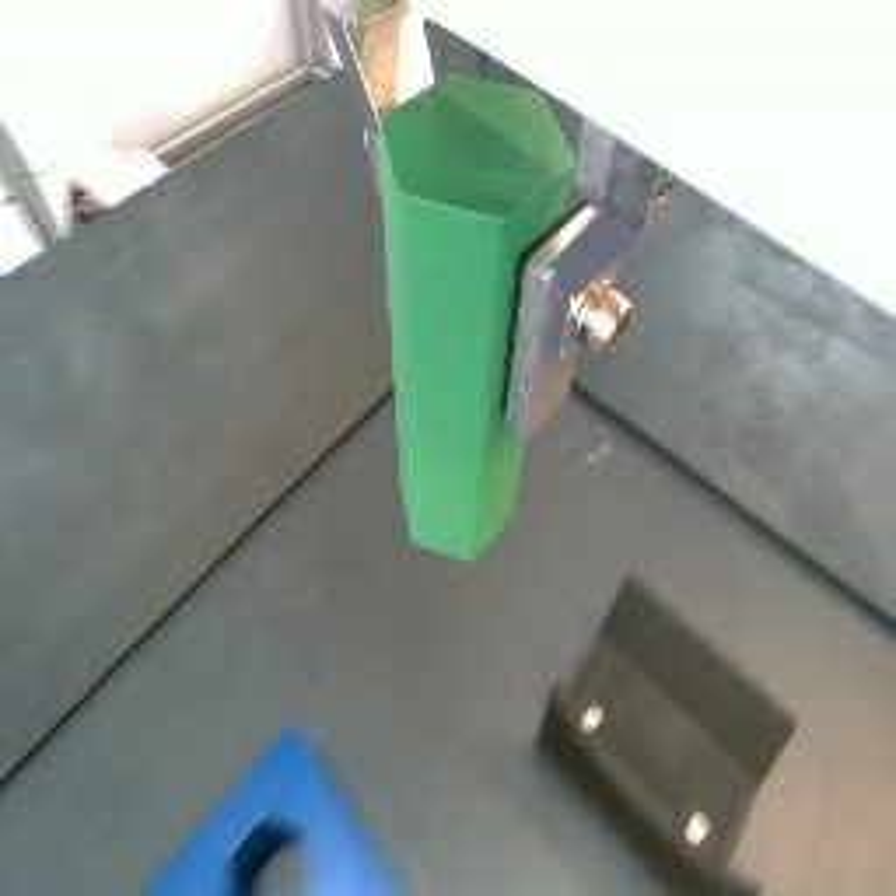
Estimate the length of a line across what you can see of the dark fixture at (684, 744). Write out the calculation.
Real size ≈ 11.0 cm
Edges: (619, 818), (745, 677)
Size in the image = √((745 − 619)² + (818 − 677)²) = 189 px
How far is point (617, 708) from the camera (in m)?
0.372
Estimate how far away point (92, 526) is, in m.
0.388
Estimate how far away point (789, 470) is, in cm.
42.7
